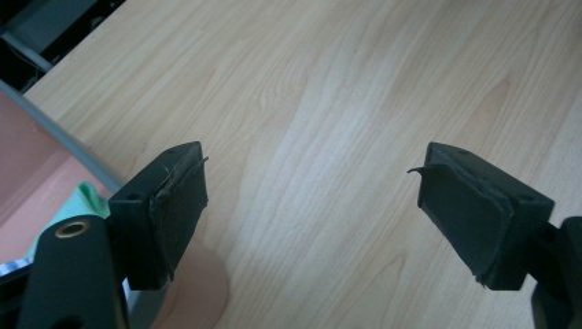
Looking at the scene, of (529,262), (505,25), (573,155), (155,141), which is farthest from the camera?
(155,141)

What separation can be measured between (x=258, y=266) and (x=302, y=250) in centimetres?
3.1

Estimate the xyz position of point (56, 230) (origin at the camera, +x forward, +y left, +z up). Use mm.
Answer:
(66, 53, -15)

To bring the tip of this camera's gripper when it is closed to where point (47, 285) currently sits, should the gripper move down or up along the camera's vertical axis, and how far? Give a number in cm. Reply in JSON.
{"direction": "down", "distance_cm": 2.0}

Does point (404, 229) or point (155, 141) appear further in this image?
point (155, 141)

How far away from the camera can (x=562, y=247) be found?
61mm

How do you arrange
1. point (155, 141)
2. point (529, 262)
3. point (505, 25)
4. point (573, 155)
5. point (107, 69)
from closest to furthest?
point (529, 262) < point (573, 155) < point (505, 25) < point (155, 141) < point (107, 69)

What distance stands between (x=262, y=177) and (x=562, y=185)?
18.4cm

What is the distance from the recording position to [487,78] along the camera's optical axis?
210 mm

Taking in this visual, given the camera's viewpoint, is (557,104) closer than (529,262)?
No

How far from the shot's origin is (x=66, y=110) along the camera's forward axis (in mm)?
338

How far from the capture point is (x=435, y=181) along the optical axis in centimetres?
9.5

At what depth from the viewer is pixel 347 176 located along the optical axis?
0.206 m

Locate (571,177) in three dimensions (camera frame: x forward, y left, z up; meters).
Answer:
(0.168, -0.159, -0.007)

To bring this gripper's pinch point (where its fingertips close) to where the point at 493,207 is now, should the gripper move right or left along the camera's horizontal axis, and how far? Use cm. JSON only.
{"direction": "right", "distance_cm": 3.9}

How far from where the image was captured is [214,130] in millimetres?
260

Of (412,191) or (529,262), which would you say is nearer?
(529,262)

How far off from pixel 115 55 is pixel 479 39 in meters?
0.389

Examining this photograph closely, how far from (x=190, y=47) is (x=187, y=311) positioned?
0.269m

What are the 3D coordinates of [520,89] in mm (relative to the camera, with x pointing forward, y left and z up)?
(200, -155, 51)

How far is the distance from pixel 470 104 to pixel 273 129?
0.470 feet

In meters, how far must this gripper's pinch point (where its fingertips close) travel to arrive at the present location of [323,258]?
0.094

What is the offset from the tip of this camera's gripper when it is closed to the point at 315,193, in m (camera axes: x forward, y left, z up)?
(0.095, -0.007, -0.018)

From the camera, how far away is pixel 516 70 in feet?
0.680

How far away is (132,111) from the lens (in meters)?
0.305

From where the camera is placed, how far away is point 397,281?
0.169 metres

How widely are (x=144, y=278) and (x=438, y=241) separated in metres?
0.157
